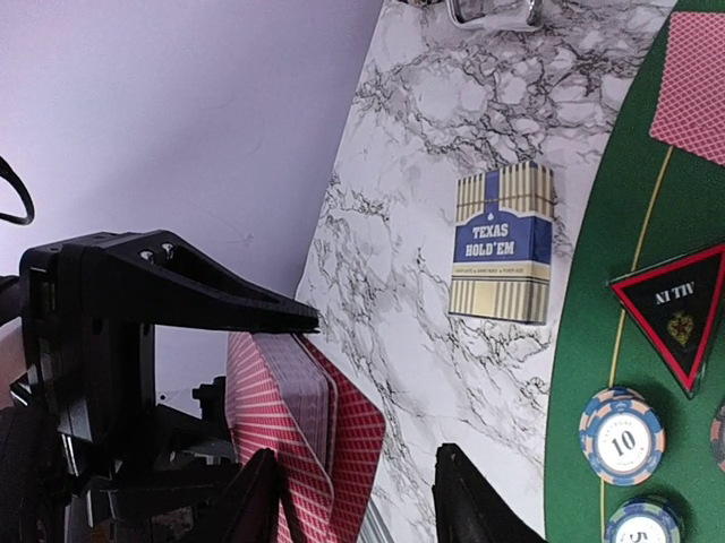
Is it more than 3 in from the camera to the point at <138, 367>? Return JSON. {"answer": true}
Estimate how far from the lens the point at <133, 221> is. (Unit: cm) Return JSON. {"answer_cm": 49.9}
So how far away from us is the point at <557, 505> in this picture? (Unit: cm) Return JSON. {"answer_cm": 16.2}
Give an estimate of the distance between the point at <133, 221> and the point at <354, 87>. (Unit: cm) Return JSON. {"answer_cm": 37.0}
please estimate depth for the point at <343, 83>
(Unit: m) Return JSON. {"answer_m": 0.509}
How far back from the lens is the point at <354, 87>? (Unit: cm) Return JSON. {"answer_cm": 51.6}
